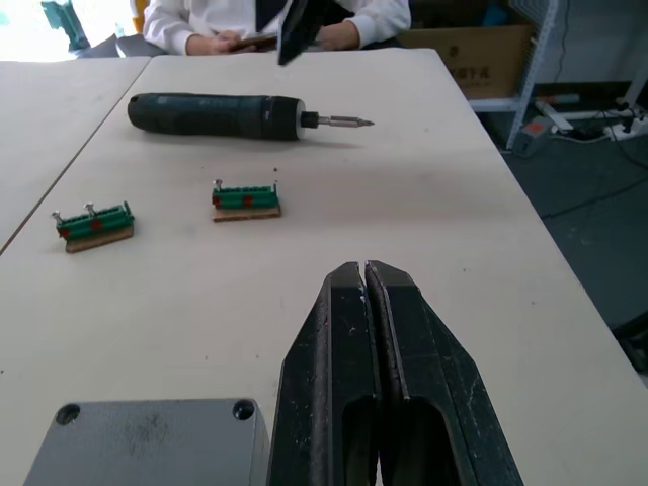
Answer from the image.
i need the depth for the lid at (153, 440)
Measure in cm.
13 centimeters
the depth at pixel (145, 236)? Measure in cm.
28 centimeters
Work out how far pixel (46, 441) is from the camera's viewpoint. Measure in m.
0.13 meters
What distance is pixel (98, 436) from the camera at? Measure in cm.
13 centimeters
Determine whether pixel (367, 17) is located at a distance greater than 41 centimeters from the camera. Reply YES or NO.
YES
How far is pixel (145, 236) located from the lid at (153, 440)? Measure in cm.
18 centimeters
